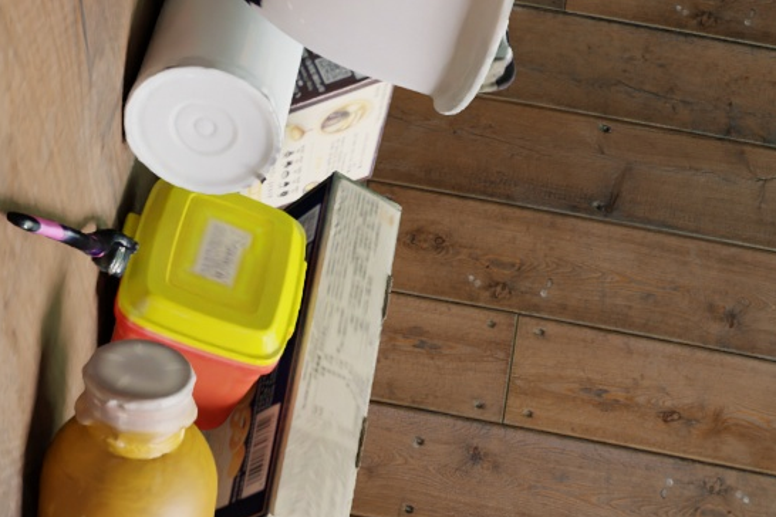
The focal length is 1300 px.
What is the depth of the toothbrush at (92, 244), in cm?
43.7
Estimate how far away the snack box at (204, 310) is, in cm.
57.4
